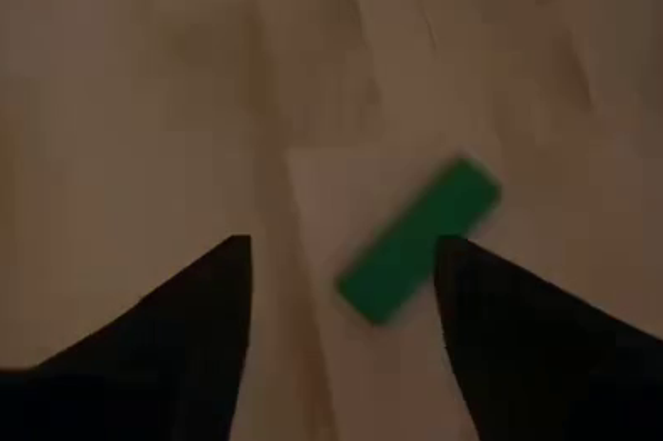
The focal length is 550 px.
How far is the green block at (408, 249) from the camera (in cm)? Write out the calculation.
True size ≈ 7.7 cm
Edges: (354, 309), (482, 168)
Size in pixels = √((482 - 354)² + (309 - 168)²) = 190 px
Depth = focal length · true size / size in pixels = 550 · 7.7 / 190 = 22.3 cm
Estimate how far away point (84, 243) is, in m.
0.23
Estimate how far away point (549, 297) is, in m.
0.08
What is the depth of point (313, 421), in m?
0.21
